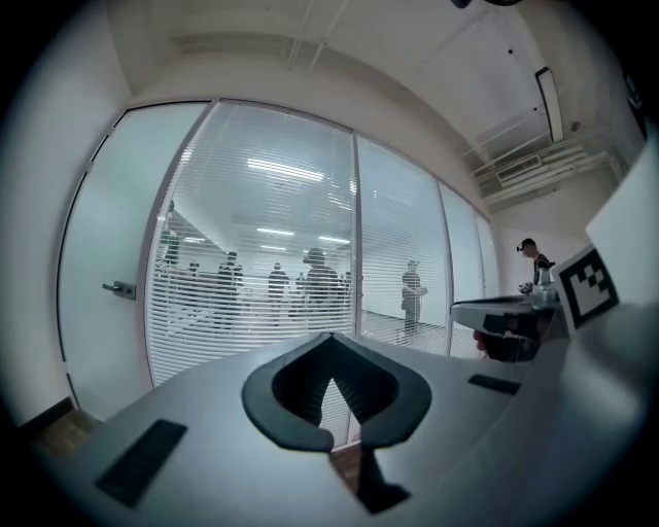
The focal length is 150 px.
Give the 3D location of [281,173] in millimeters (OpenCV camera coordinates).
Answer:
(-256, -467, 734)

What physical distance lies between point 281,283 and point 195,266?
0.39 metres

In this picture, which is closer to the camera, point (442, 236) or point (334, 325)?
point (334, 325)

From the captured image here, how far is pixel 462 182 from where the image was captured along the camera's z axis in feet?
5.50

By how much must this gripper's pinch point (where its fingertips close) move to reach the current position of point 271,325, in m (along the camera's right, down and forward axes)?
(-0.263, 0.223, 0.511)

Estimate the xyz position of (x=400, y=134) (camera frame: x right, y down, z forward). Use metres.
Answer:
(0.709, -1.303, 1.238)

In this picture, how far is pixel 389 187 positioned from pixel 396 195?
7.6 centimetres

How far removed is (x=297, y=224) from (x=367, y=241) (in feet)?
1.31

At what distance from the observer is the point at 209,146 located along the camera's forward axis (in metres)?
0.59

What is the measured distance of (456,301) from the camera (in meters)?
1.16

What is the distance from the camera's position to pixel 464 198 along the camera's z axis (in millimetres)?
1583

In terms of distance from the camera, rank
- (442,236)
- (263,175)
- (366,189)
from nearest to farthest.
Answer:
(263,175), (366,189), (442,236)

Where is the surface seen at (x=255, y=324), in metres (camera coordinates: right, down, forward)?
(-0.316, 0.267, 0.597)

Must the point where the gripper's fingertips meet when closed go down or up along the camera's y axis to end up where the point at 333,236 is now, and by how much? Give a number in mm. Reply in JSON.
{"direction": "up", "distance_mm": 188}

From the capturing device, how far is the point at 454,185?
150.7cm

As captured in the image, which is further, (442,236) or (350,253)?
(442,236)

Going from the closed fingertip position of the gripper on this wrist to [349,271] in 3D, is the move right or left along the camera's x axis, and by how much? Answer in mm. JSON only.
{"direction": "right", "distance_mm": 92}

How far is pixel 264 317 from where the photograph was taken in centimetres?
61.5

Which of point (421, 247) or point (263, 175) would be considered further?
point (421, 247)

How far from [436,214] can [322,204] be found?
3.504 feet

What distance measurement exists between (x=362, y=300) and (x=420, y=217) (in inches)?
32.42

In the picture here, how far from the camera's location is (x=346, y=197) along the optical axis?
0.86 m

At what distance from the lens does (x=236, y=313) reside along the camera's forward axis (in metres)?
0.57

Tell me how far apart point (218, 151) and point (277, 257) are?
0.67 m

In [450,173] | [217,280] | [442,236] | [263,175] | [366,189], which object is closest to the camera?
[217,280]

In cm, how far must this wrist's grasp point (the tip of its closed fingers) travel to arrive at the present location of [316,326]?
63.9

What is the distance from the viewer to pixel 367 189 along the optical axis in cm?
93.1
